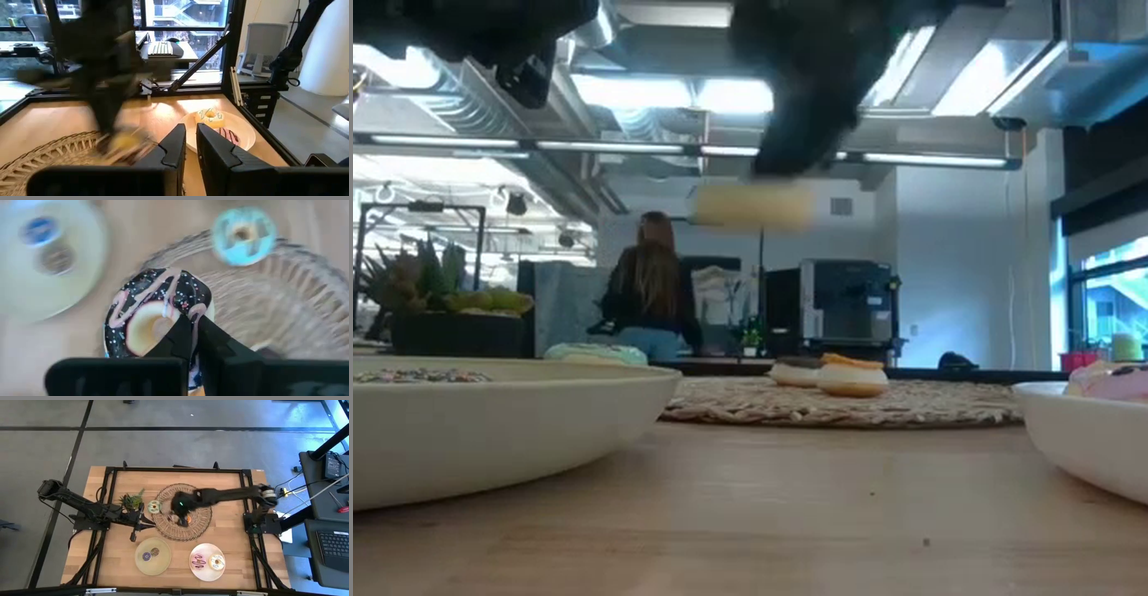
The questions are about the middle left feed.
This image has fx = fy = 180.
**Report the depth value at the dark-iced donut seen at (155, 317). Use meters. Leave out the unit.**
0.108

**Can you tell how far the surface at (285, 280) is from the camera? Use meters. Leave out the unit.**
0.243

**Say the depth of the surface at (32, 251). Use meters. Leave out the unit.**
0.275

